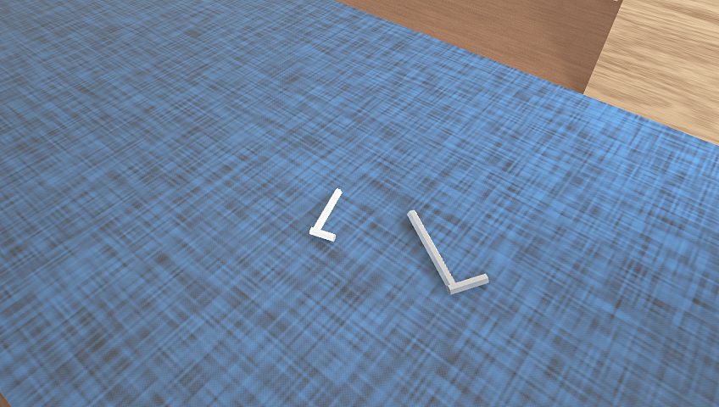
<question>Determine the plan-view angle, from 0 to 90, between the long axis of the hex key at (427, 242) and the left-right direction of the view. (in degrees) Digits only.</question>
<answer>71</answer>
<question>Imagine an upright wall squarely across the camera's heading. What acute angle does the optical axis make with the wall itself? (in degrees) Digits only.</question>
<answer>42</answer>
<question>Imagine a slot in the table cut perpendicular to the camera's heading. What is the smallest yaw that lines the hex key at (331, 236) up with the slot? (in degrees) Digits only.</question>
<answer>68</answer>
